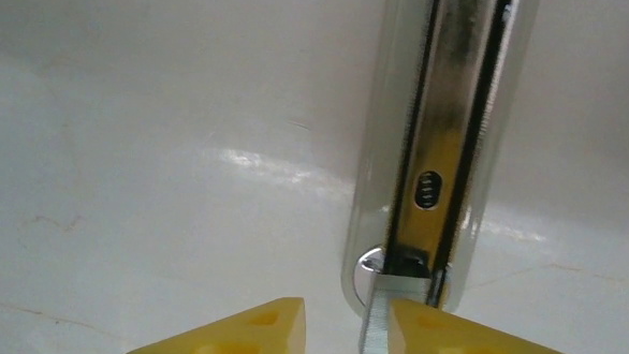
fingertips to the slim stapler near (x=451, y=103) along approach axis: 1.0 centimetres
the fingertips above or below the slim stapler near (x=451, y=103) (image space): below
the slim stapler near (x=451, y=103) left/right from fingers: right 2.0 centimetres
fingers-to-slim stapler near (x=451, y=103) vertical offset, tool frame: up 4.7 centimetres
